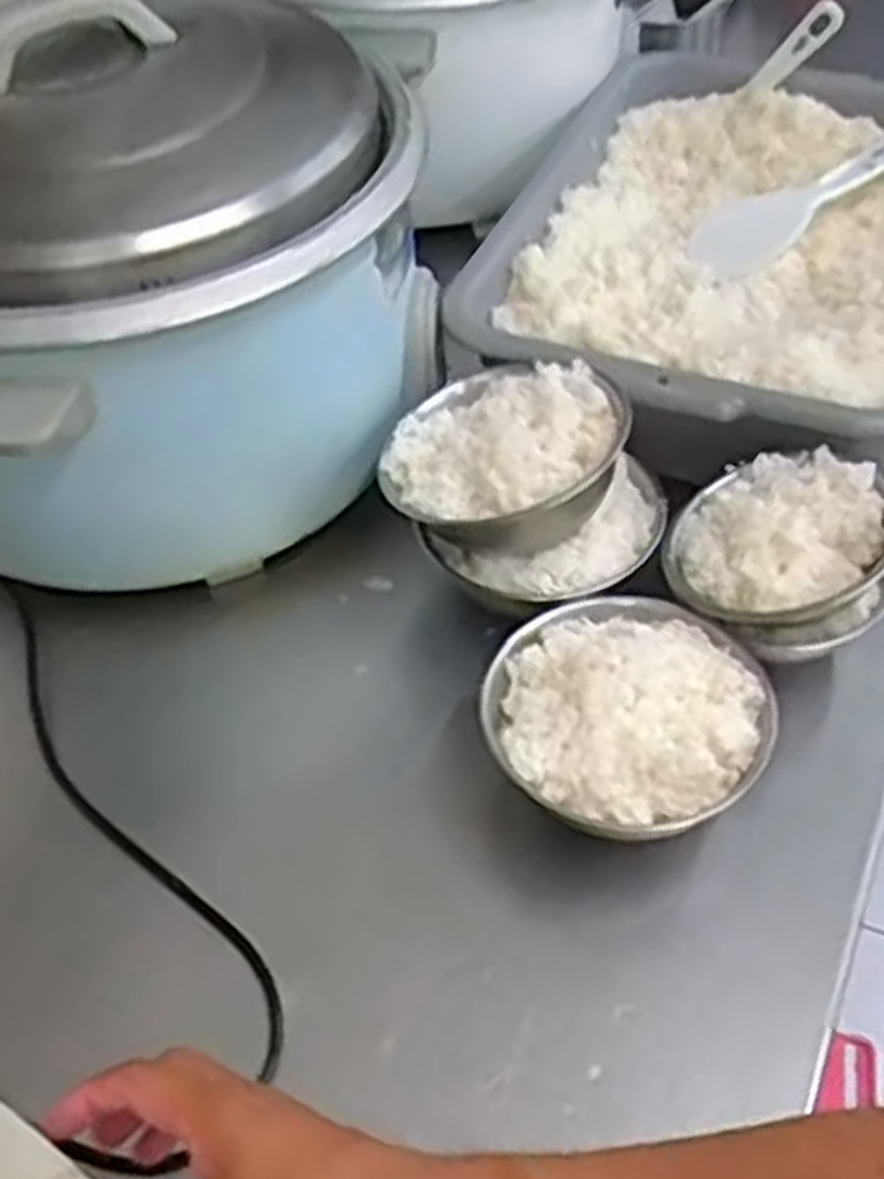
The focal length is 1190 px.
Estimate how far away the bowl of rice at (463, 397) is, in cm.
81.4
